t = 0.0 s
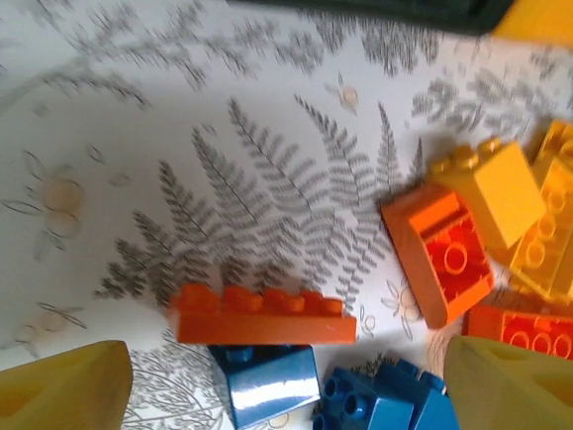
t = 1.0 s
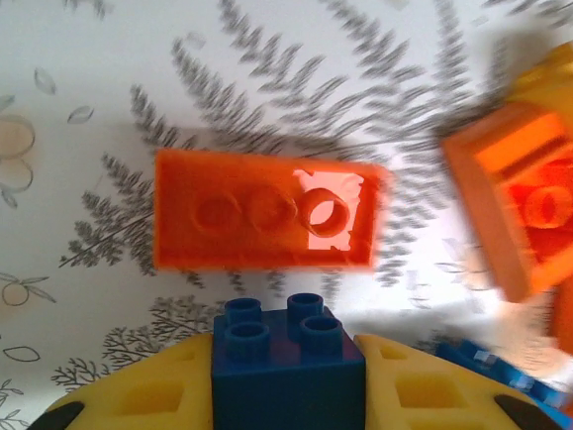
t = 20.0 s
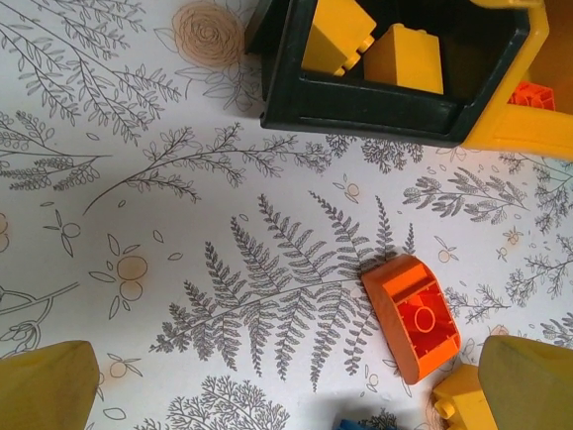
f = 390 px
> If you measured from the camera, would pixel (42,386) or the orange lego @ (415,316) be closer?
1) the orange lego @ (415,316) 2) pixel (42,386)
2
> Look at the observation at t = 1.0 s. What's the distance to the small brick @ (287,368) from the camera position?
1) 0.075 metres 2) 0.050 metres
1
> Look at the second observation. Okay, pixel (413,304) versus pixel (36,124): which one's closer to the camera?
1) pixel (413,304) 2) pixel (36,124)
2
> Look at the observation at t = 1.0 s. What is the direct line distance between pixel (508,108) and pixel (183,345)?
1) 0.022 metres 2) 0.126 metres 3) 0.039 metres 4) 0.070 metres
2
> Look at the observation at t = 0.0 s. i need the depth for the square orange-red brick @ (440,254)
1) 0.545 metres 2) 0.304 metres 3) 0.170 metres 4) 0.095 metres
3
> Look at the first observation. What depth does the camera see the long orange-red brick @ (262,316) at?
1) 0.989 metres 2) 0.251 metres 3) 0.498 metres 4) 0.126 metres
4
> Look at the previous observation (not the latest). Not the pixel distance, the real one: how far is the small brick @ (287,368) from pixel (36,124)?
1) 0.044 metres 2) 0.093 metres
2
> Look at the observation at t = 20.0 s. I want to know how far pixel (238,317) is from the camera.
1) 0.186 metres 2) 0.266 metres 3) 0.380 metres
1
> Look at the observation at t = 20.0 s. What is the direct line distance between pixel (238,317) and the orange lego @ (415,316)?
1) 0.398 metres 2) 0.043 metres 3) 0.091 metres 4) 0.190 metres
3
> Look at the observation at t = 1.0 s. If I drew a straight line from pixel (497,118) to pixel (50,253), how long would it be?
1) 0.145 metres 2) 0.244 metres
1
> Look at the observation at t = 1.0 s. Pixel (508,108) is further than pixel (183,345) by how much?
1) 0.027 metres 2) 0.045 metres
2
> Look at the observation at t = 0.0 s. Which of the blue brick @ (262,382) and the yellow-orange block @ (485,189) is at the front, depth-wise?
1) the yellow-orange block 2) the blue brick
2
